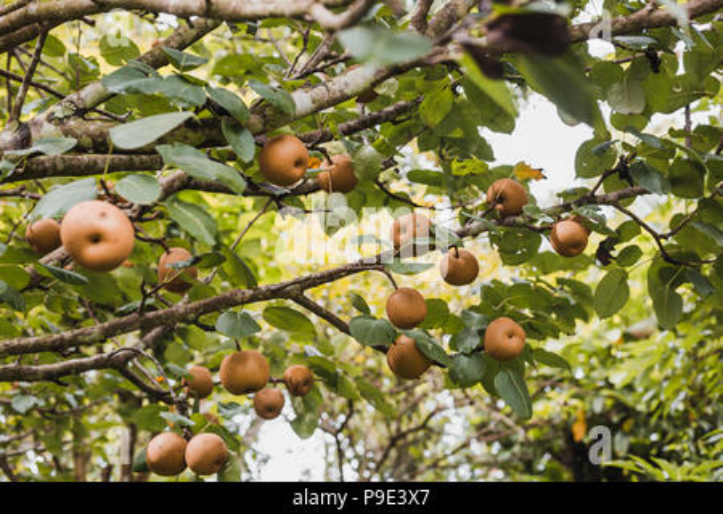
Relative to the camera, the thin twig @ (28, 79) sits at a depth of 135 cm.
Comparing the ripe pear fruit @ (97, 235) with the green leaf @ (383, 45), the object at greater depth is the ripe pear fruit.
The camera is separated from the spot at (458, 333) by 163 cm.
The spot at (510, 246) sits 169 cm from the camera.
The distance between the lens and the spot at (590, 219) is 152 cm.
